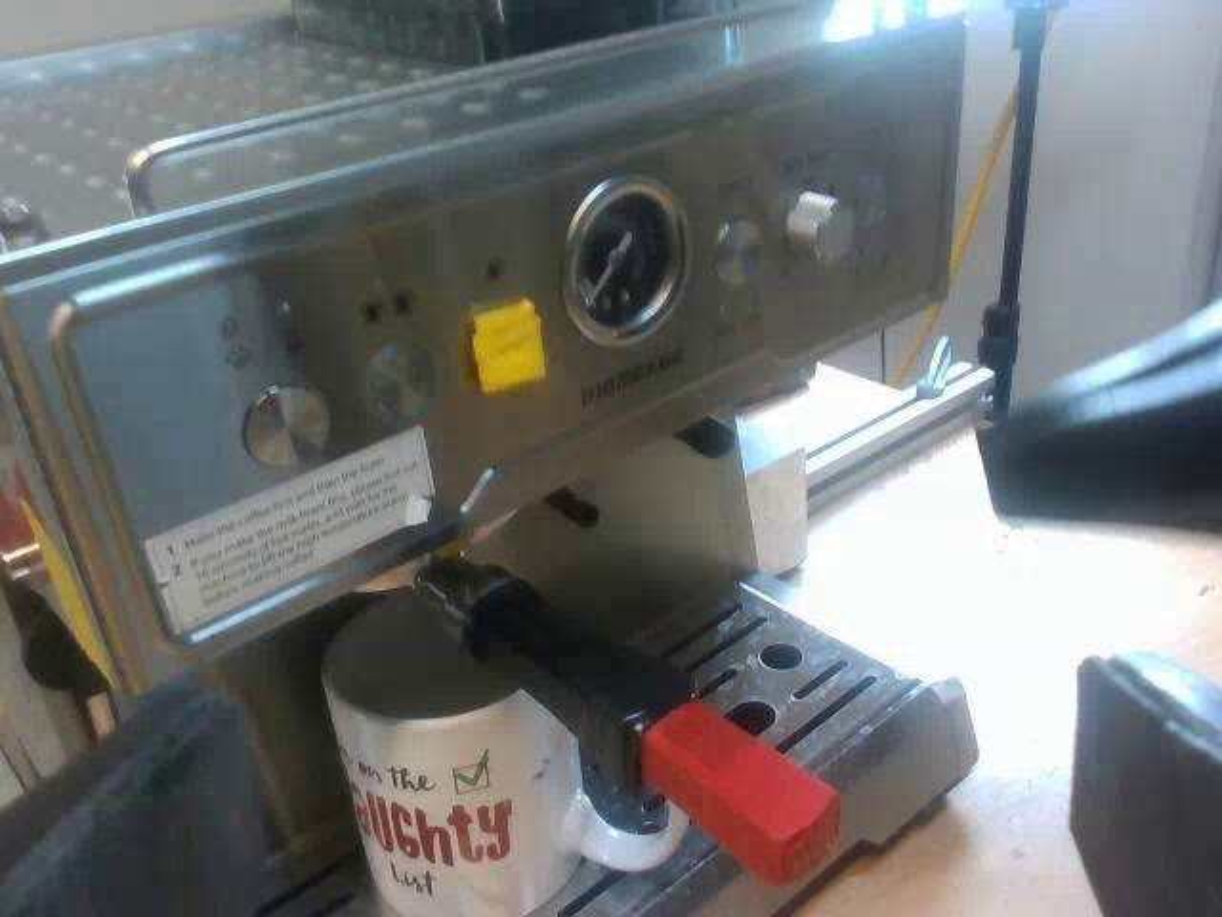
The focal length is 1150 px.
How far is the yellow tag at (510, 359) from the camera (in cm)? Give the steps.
Physical span ~ 2.2 cm
Edges: (500, 307), (516, 389)
Apparent span = sqrt((516 - 500)**2 + (389 - 307)**2) = 84 px
Depth = focal length * physical span / apparent span = 1150 * 2.2 / 84 = 30.1 cm
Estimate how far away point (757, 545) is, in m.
0.64
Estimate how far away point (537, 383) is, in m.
0.31
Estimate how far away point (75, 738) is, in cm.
37.5
